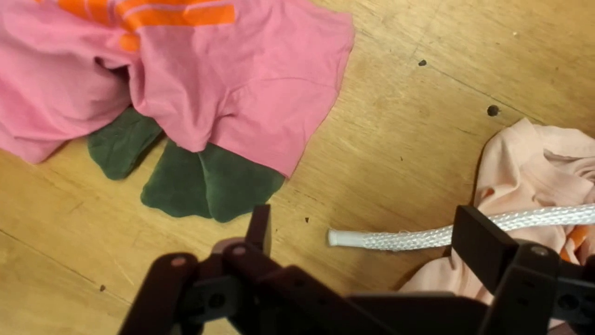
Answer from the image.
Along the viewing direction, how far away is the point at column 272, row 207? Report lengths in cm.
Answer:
Maybe 29.5 centimetres.
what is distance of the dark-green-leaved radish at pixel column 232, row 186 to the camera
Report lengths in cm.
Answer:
The dark-green-leaved radish at pixel column 232, row 186 sits about 26.7 centimetres away.
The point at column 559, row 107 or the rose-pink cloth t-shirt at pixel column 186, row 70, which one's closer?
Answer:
I'd say the rose-pink cloth t-shirt at pixel column 186, row 70.
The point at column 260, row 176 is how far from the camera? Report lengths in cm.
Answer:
It's roughly 26.8 centimetres from the lens.
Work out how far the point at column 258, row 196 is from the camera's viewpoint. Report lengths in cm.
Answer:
Around 27.5 centimetres.
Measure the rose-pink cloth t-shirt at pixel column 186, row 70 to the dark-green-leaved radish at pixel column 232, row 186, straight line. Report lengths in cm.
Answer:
~9.4 centimetres
